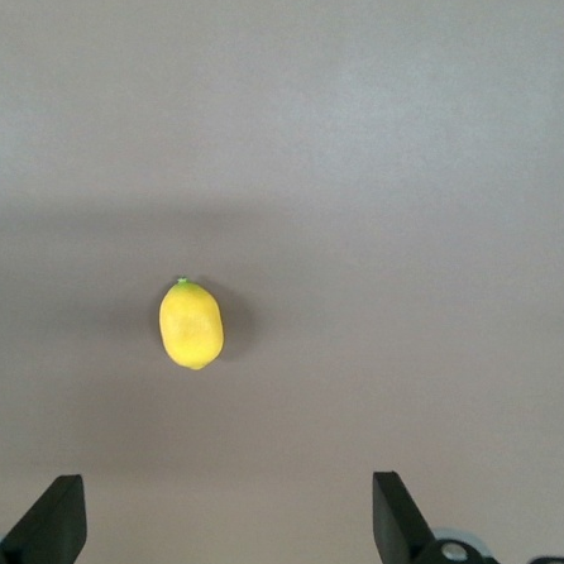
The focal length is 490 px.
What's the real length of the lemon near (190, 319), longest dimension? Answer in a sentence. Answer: The length of the lemon near (190, 319) is about 3.5 in.
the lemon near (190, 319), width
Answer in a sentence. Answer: Side to side, the width of the lemon near (190, 319) is about 2.3 in.
